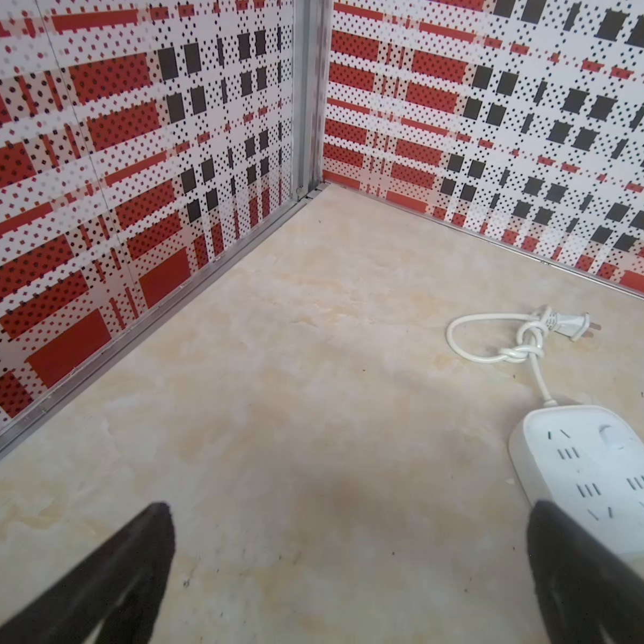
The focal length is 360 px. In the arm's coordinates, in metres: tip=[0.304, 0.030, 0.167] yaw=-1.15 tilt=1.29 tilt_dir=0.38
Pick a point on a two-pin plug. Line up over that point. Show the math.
Two-pin plug: at (575, 326)
Spot straight below the gripper: (307, 640)
Gap right in the picture ≈ 0.261 m
Gap up in the picture ≈ 0.235 m
Picture right, in the arm's axes = (cos(yaw), sin(yaw)) = (cos(-1.15), sin(-1.15)) = (0.408, -0.913)
Picture up, in the arm's axes = (-sin(yaw), cos(yaw)) = (0.913, 0.408)
Move = gap right · picture right + gap up · picture up = 0.261 · (0.408, -0.913) + 0.235 · (0.913, 0.408) = (0.321, -0.142) m
New position = tip + move = (0.304, 0.030) + (0.321, -0.142) = (0.625, -0.112) m
Length of the move = √(0.321² + (-0.142)²) = 0.351 m
Lined up before moving (within 0.02 m)? 0.351 ≥ 0.02, so no
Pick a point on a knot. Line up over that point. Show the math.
Knot: at (523, 348)
Spot straight below the gripper: (307, 640)
Gap right in the picture ≈ 0.186 m
Gap up in the picture ≈ 0.196 m
Picture right, in the arm's axes = (cos(yaw), sin(yaw)) = (cos(-1.15), sin(-1.15)) = (0.408, -0.913)
Picture up, in the arm's axes = (-sin(yaw), cos(yaw)) = (0.913, 0.408)
Move = gap right · picture right + gap up · picture up = 0.186 · (0.408, -0.913) + 0.196 · (0.913, 0.408) = (0.255, -0.090) m
New position = tip + move = (0.304, 0.030) + (0.255, -0.090) = (0.559, -0.060) m
Length of the move = √(0.255² + (-0.090)²) = 0.270 m
Lined up before moving (within 0.02 m)? 0.270 ≥ 0.02, so no
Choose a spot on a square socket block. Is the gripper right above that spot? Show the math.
Square socket block: at (598, 479)
Spot straight below the gripper: (307, 640)
Gap right in the picture ≈ 0.199 m
Gap up in the picture ≈ 0.079 m
Picture right, in the arm's axes = (cos(yaw), sin(yaw)) = (cos(-1.15), sin(-1.15)) = (0.408, -0.913)
Picture up, in the arm's axes = (-sin(yaw), cos(yaw)) = (0.913, 0.408)
Move = gap right · picture right + gap up · picture up = 0.199 · (0.408, -0.913) + 0.079 · (0.913, 0.408) = (0.153, -0.149) m
New position = tip + move = (0.304, 0.030) + (0.153, -0.149) = (0.457, -0.119) m
Length of the move = √(0.153² + (-0.149)²) = 0.214 m
Lined up (within 0.02 m)? 0.214 ≥ 0.02, so no
